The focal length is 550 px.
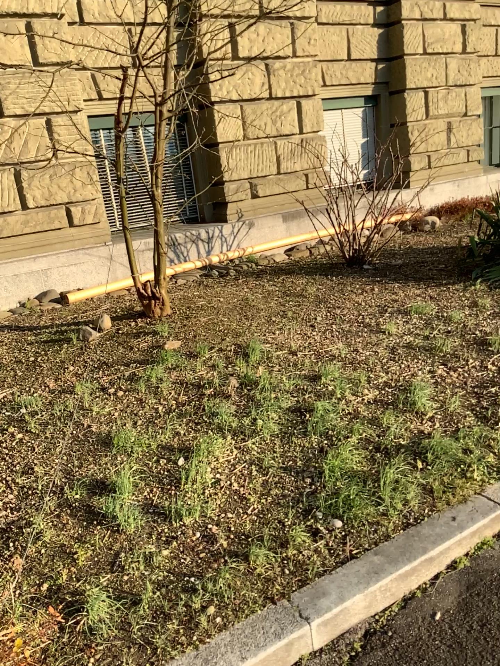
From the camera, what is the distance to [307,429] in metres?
2.87

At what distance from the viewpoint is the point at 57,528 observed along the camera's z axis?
2262 millimetres

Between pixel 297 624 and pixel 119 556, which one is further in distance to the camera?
pixel 119 556

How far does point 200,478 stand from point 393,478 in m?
0.86

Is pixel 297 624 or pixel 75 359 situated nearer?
pixel 297 624

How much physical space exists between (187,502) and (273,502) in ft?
1.22

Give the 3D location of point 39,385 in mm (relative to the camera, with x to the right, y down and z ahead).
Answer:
(-1419, 402, 3727)

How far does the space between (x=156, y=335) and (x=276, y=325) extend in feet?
3.15

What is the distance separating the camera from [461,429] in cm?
273

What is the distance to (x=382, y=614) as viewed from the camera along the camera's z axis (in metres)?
1.90

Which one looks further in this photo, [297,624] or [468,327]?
[468,327]

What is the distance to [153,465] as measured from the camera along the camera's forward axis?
2.66 meters

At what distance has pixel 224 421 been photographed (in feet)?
9.86

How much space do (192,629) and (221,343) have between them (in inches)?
97.7

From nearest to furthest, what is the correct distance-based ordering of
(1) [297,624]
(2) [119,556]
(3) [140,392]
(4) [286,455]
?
1. (1) [297,624]
2. (2) [119,556]
3. (4) [286,455]
4. (3) [140,392]

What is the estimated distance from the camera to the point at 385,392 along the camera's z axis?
10.4 ft

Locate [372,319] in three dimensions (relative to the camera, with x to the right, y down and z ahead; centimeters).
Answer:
(100, -5, 444)

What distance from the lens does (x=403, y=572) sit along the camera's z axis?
1.95 metres

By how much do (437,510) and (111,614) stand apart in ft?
4.28

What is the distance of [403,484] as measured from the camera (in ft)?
7.73

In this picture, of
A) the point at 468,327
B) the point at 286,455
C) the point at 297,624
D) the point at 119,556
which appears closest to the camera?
the point at 297,624

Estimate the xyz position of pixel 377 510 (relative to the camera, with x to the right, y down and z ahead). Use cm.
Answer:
(52, 75, 224)

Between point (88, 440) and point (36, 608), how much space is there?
1.11 metres
